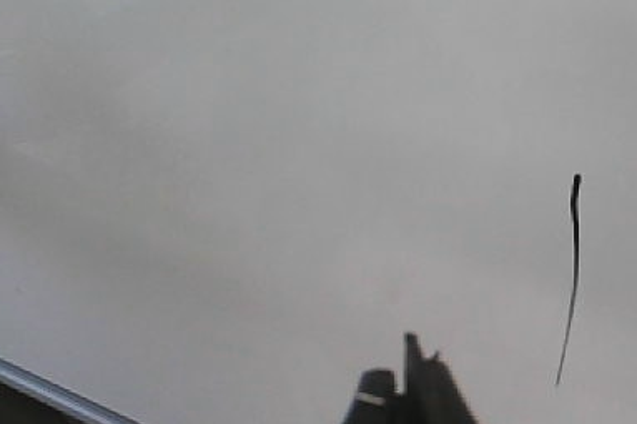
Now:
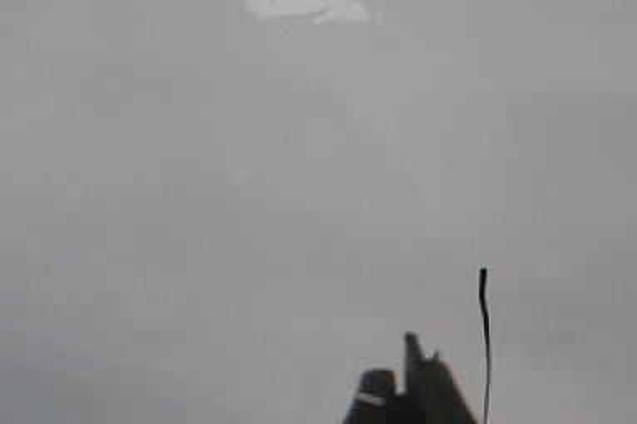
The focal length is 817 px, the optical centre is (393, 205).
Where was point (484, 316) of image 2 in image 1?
[575, 225]
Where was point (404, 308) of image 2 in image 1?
[492, 212]
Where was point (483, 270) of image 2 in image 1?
[577, 176]
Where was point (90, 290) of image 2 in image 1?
[175, 180]
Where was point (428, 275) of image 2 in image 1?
[518, 179]
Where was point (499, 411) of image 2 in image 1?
[586, 319]
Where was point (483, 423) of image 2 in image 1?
[566, 332]
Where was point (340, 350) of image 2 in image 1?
[422, 251]
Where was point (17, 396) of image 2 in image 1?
[103, 281]
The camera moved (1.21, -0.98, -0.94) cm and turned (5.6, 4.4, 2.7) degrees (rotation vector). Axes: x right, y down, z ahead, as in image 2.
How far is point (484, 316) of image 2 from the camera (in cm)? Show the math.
Match in image 1: (575, 225)
Lens distortion: small
Corrected for the turn = (575, 225) rotated by (-5.6, -4.4, -2.7) degrees = (514, 297)
Disparity in x = 514 − 484 = 30 px
Pixels from centre = 514 − 393 = 121 px
Depth = (focal length × move right − pixels from centre × move ahead) / disparity = (817 × 1.21 − 121 × (-0.94)) / 30 = (988.57 − (-113.74)) / 30 = 1102.31 / 30 = 36.7 cm
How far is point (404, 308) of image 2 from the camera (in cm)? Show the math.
Match in image 1: (492, 212)
Lens distortion: small
Corrected for the turn = (492, 212) rotated by (-5.6, -4.4, -2.7) degrees = (431, 289)
Disparity in x = 431 − 404 = 27 px
Pixels from centre = 431 − 393 = 38 px
Depth = (focal length × move right − pixels from centre × move ahead) / disparity = (817 × 1.21 − 38 × (-0.94)) / 27 = (988.57 − (-35.72)) / 27 = 1024.29 / 27 = 37.9 cm
